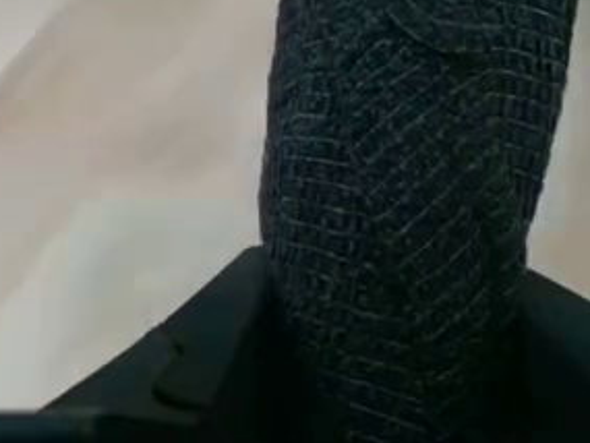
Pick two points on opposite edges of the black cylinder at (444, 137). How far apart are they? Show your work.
True span ≈ 3.8 cm
Endpoints: (268, 112), (548, 153)
Span in pixels = √((548 − 268)² + (153 − 112)²) = 283 px
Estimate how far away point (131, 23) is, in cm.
24.0
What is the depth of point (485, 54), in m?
0.082
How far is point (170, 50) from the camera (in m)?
0.237
